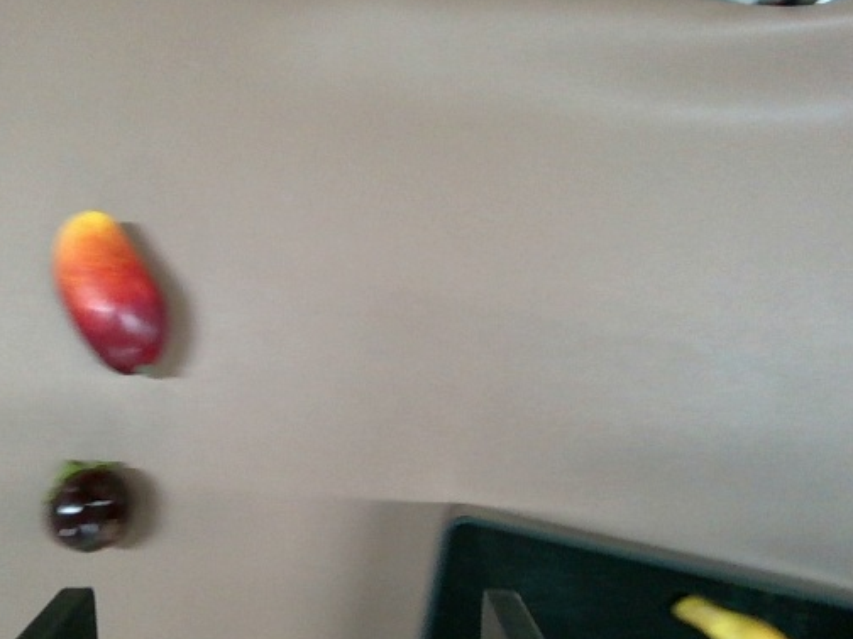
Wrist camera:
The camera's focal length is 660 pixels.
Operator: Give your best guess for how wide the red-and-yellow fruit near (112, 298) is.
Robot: 6.0 centimeters
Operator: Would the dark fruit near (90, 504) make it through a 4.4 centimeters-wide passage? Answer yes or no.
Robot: No
